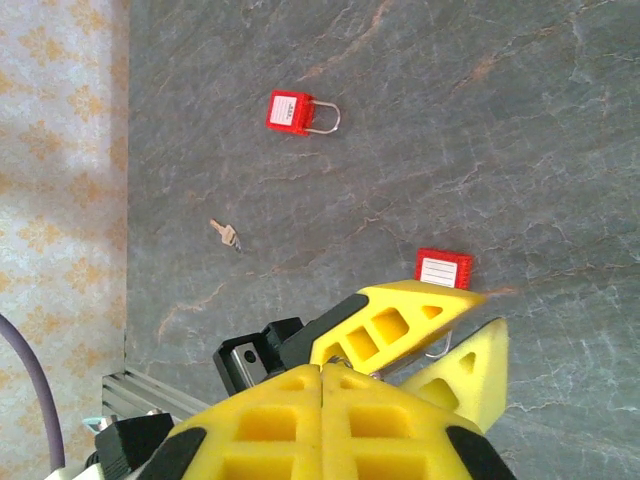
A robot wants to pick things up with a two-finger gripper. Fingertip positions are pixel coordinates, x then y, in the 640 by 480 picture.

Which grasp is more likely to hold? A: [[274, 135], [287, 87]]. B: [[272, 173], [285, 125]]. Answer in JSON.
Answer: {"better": "A", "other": "finger_hits_object"}

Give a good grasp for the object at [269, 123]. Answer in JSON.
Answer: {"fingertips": [[295, 144], [307, 85]]}

